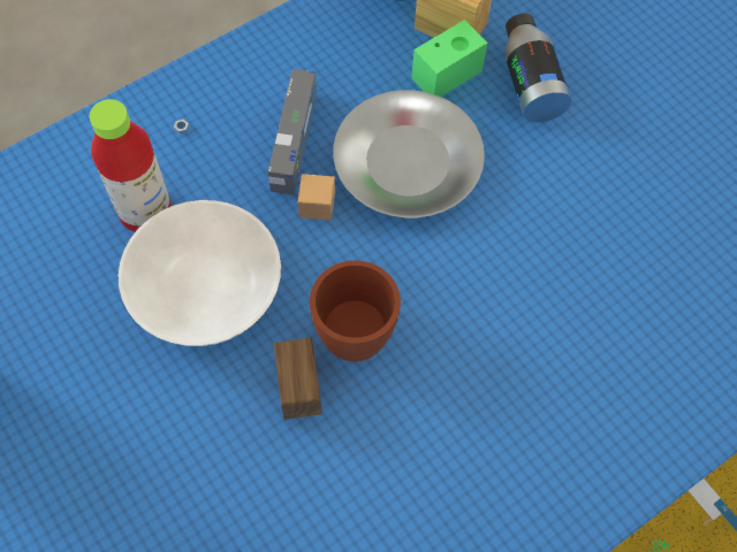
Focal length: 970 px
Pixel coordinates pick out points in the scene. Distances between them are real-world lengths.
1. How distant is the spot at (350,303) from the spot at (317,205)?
around 10 cm
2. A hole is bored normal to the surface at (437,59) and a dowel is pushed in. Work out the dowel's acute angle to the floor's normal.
around 0°
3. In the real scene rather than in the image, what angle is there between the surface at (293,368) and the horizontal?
around 0°
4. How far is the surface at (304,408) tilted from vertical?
around 0°
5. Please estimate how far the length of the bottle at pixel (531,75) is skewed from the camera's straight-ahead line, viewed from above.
around 13°
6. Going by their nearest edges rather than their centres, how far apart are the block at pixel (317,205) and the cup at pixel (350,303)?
around 8 cm
